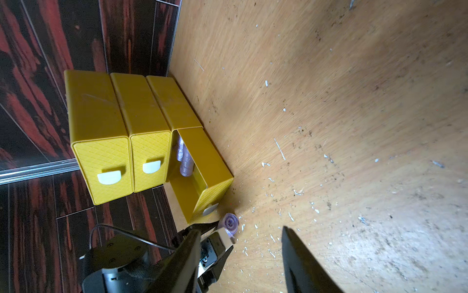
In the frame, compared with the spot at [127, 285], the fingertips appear higher.
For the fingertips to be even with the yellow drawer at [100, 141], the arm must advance 17.6 centimetres.
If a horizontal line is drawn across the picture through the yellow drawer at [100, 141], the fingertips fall below it.
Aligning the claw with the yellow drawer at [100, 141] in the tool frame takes 22.6 centimetres to the left and 2.7 centimetres down.
